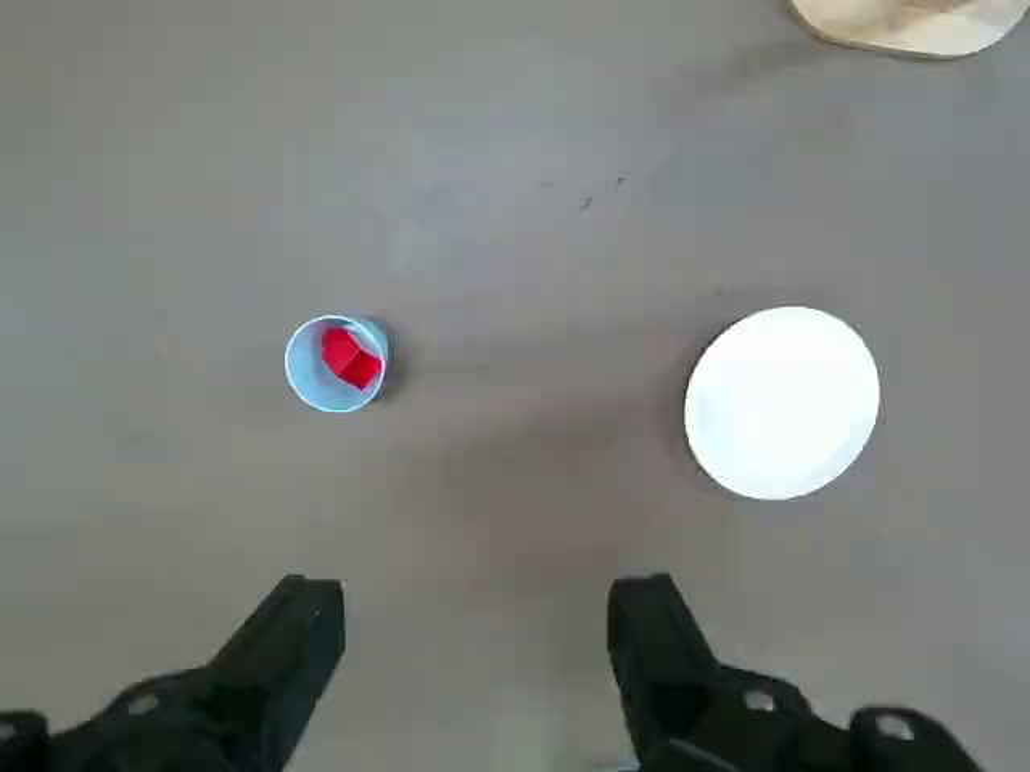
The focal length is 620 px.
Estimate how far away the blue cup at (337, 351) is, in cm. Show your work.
Actual size ≈ 7.8 cm
Opposite edges: (337, 316), (337, 412)
Apparent size = 412 − 316 = 96 px
Depth = focal length × actual size ÷ apparent size = 620 × 7.8 ÷ 96 = 50.4 cm
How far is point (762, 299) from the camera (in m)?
0.568
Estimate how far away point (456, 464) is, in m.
0.590
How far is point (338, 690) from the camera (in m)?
0.638
